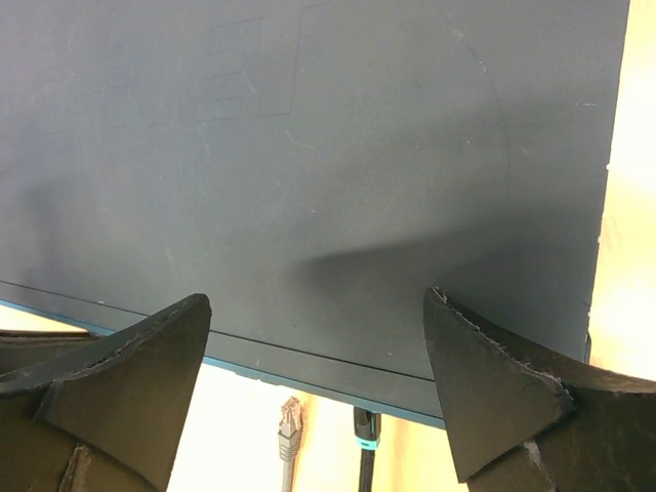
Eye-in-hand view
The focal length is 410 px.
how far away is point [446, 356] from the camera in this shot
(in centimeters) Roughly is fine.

12 centimeters

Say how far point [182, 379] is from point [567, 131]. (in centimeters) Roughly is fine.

14 centimeters

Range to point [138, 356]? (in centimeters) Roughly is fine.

9 centimeters

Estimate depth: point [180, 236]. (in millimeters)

206 millimeters

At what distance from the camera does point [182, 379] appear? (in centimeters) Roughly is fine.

12 centimeters

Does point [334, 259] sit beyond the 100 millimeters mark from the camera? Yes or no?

yes

